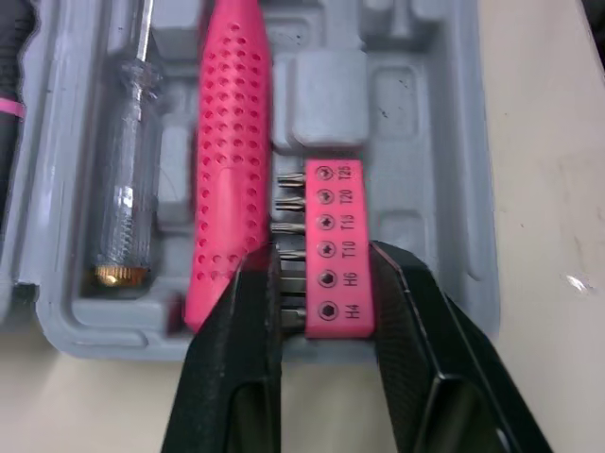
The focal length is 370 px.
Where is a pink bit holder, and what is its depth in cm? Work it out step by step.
Location: (337, 203)
Opposite edges: (340, 159), (340, 338)
Size in the image = 338 − 159 = 179 px
Actual size ≈ 4.7 cm
Depth = focal length × actual size / size in the image = 370 × 4.7 / 179 = 9.7 cm
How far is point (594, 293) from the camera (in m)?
0.118
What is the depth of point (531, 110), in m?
0.130
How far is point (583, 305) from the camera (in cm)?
11.8
